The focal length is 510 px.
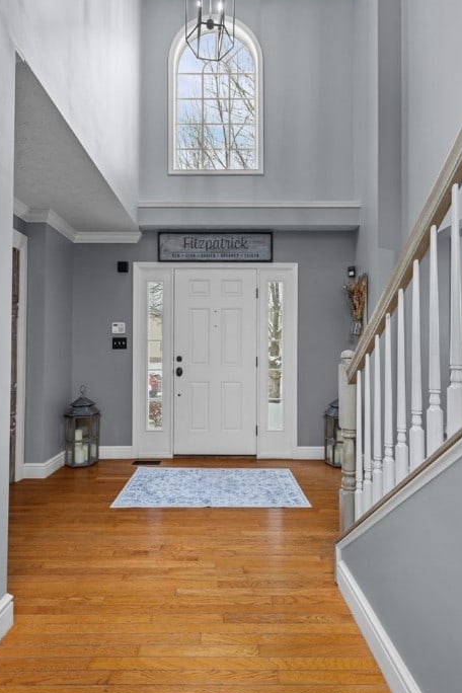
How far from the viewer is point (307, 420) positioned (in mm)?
5208

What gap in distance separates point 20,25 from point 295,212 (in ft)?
10.8

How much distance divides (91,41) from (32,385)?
2775mm

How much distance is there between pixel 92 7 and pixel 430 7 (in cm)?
231

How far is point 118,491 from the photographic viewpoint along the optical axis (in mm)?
4056

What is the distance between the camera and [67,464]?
16.1 feet

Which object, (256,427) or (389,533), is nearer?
(389,533)

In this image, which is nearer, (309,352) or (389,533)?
(389,533)

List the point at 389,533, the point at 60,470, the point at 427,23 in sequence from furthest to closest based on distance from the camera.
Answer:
the point at 60,470
the point at 427,23
the point at 389,533

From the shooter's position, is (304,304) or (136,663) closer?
(136,663)

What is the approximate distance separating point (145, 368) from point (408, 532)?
3.95 meters

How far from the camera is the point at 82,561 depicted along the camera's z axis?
2.77 m

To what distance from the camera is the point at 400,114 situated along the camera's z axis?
4106 mm

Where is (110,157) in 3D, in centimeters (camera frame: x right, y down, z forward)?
(-88, -139, 369)

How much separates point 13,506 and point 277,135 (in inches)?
162

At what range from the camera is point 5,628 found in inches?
80.6

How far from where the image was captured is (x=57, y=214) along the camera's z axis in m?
4.52

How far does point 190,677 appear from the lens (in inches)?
71.5

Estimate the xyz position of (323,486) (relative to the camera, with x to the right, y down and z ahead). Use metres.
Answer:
(0.76, 1.15, 4.22)

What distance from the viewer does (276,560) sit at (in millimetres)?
2779

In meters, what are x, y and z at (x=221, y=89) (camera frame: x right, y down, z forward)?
(-0.10, -2.67, 5.22)

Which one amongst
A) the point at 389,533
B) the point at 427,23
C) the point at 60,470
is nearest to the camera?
the point at 389,533

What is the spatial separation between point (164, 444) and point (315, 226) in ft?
8.76
